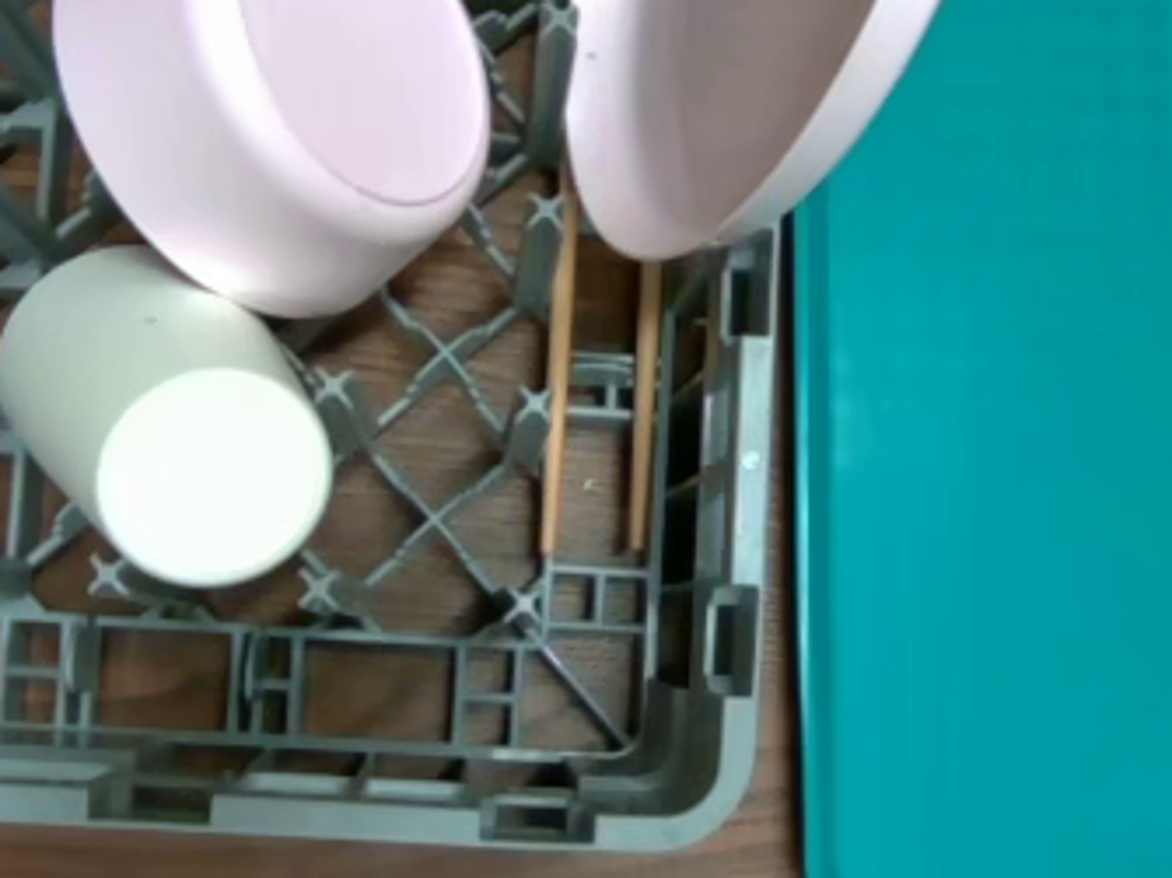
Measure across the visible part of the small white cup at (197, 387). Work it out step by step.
Real size ≈ 6.3 cm
Opposite edges: (77, 501), (263, 326)
Size in the image = √((263 − 77)² + (501 − 326)²) = 255 px
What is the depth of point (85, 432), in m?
0.265
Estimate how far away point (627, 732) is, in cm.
38.1
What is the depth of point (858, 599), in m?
0.406
